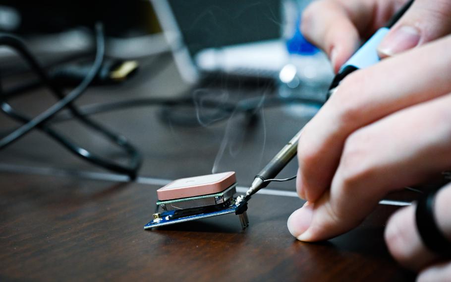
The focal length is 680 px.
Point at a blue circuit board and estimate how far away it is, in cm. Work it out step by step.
Position in the image: (189, 218)
Edges: (144, 226), (236, 209)
Size in pixels = sqrt((236 - 144)^2 + (226 - 209)^2) = 94 px
Actual size: about 3.0 cm
Distance = focal length * actual size / size in pixels = 680 * 3.0 / 94 = 21.7 cm
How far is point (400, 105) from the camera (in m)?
0.180
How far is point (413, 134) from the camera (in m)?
0.172
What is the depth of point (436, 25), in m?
0.220
